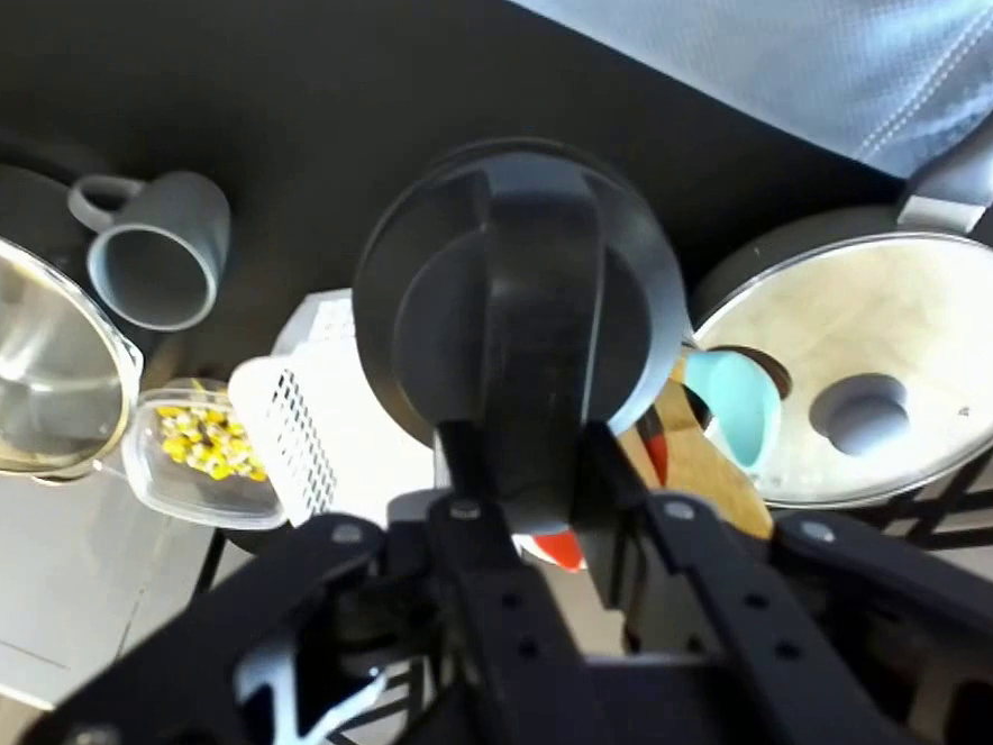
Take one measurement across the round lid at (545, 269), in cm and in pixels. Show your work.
True span ~ 6.6 cm
Edges: (422, 438), (614, 176)
Span in the image = sqrt((614 - 422)**2 + (438 - 176)**2) = 325 px
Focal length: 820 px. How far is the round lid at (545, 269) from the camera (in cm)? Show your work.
Depth = focal length * true span / span in the image = 820 * 6.6 / 325 = 16.7 cm
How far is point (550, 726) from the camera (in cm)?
7.6
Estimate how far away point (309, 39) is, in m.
0.56
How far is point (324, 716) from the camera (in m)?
0.12
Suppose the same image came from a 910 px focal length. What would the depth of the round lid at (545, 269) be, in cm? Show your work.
Depth = focal length * true span / span in the image = 910 * 6.6 / 325 = 18.5 cm
